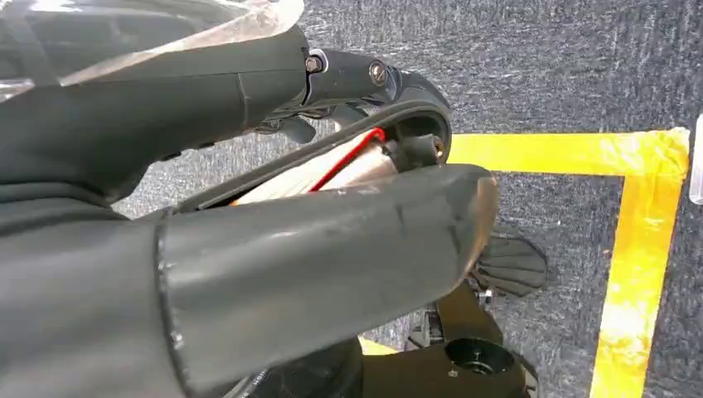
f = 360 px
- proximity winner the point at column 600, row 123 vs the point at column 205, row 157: The point at column 600, row 123.
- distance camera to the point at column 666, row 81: 0.467 m.
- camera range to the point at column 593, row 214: 0.523 m.
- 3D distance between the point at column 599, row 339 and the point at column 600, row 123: 0.324 m.
